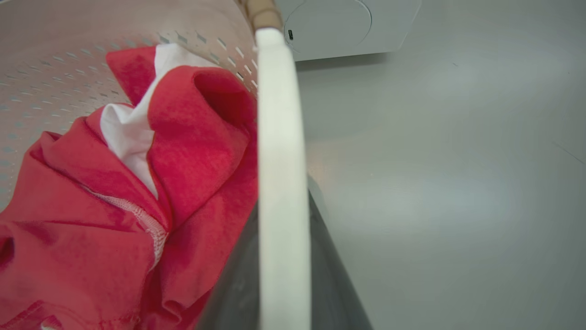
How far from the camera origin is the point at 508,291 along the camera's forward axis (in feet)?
0.52

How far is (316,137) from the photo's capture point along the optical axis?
0.650 ft

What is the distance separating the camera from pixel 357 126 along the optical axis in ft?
0.62

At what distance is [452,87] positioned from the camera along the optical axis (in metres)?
0.18

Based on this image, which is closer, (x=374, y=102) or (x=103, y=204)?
(x=103, y=204)

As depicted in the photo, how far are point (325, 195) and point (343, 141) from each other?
0.05 metres

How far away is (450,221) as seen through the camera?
16.9 cm

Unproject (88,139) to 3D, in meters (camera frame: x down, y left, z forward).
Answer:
(-0.028, 0.130, 0.138)

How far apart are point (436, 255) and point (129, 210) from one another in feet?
0.71

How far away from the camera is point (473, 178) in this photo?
0.550 feet

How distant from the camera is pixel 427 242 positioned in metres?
0.17

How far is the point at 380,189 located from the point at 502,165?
0.09 m

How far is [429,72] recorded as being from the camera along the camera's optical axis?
0.18 m

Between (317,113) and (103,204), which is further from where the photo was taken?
(317,113)

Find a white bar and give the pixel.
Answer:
[279, 138]

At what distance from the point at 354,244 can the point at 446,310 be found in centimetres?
8.4

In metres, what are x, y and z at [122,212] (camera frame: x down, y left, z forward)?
(0.018, 0.105, 0.136)

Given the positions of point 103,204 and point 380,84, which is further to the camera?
point 380,84
